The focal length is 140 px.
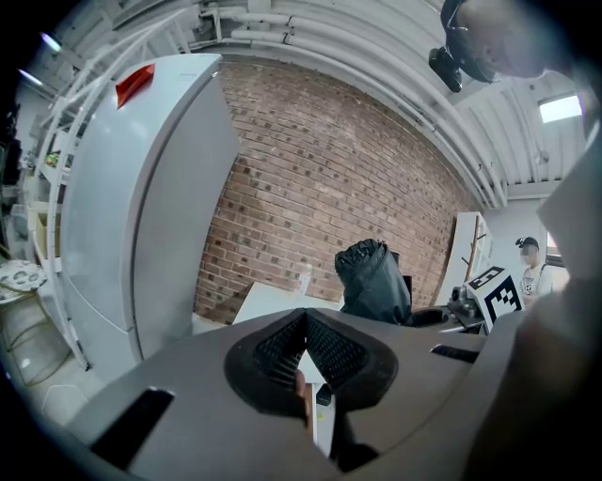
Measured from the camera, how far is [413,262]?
1071 millimetres

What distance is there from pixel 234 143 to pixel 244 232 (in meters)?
0.50

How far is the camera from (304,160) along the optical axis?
843 millimetres

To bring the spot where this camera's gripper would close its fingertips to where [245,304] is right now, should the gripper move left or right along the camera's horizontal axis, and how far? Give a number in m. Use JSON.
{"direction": "left", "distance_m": 0.257}

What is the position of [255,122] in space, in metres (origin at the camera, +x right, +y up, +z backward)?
(-0.320, 0.782, -0.764)

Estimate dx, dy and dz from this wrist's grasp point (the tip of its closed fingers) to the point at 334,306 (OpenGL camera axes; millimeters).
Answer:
(194, -387, -754)

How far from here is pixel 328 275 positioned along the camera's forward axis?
923 mm

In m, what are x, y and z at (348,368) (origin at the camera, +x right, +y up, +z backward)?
(0.025, -0.073, -0.061)

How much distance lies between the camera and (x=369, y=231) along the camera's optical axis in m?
0.96

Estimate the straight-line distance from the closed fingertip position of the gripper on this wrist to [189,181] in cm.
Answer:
56.7

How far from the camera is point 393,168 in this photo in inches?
38.39

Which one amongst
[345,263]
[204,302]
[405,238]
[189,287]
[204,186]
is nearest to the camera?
[345,263]

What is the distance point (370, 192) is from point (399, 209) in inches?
12.23

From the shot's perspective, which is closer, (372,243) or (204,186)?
(372,243)

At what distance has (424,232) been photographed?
108.0cm

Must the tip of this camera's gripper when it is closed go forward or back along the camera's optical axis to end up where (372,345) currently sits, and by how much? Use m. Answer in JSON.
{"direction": "back", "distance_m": 0.053}

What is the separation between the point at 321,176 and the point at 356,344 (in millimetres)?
937

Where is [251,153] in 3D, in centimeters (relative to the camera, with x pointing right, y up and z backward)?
(-32.3, 53.7, -78.0)

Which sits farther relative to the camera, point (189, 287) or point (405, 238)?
point (405, 238)

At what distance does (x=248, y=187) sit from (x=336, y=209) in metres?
0.56

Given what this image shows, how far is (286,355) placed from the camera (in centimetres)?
8.0

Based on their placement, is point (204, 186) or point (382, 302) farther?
point (204, 186)

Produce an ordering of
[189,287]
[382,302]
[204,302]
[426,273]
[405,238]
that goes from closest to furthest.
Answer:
[382,302], [189,287], [204,302], [405,238], [426,273]

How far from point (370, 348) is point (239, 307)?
97.8 centimetres

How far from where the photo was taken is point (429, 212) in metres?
1.08

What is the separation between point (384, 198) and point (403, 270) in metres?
0.62

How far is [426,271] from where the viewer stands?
1.12m
